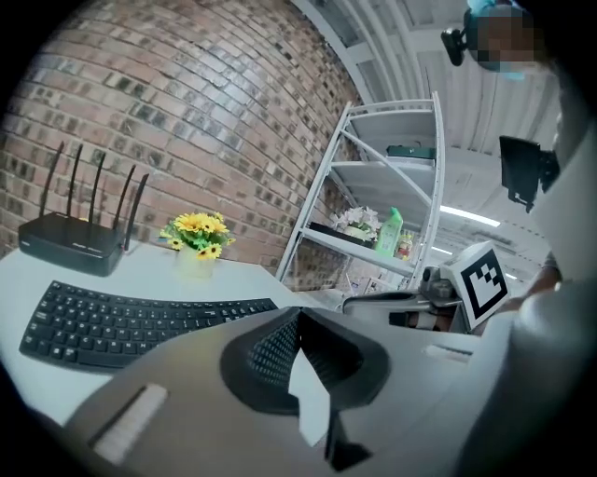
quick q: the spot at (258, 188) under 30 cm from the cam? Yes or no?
No

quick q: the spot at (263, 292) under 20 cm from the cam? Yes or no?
No

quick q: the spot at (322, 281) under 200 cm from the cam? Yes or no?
Yes

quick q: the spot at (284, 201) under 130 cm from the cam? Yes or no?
Yes

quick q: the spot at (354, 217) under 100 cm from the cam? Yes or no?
Yes

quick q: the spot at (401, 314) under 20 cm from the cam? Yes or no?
Yes

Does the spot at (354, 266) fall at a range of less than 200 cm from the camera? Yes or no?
Yes

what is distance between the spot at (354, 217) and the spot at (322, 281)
That's roughly 78.3 cm.

